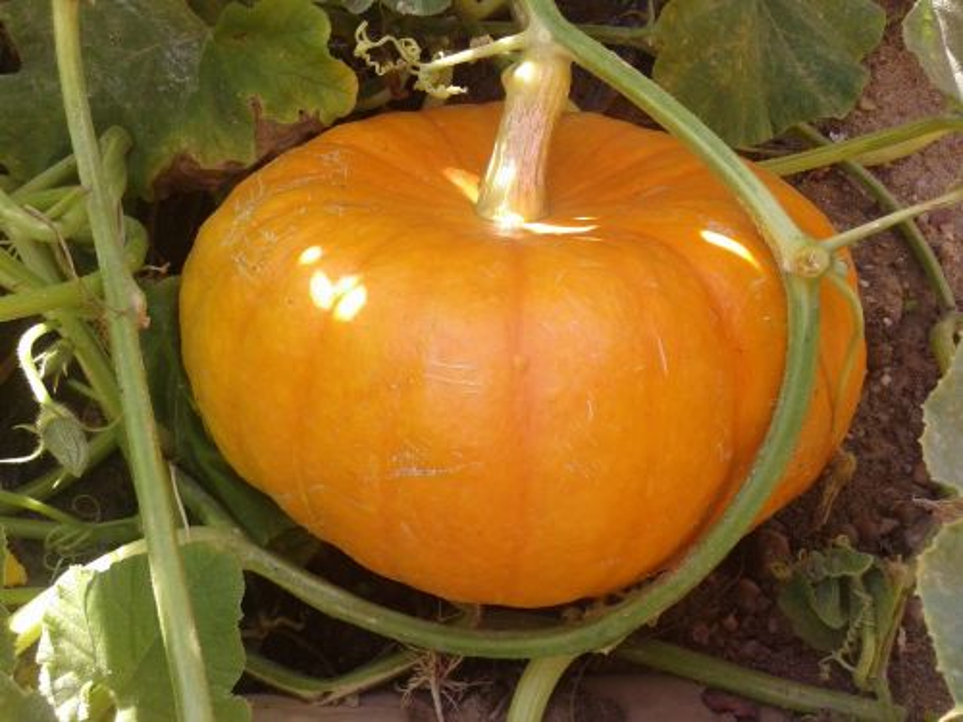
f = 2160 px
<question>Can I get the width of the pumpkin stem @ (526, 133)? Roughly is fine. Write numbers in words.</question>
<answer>Two centimetres</answer>
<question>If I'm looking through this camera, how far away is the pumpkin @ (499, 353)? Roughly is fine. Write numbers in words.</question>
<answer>Eighty-six centimetres</answer>
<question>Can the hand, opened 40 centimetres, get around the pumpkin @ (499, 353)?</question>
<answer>Yes</answer>
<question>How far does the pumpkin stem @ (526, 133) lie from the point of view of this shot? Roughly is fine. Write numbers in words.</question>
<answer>Ninety-two centimetres</answer>
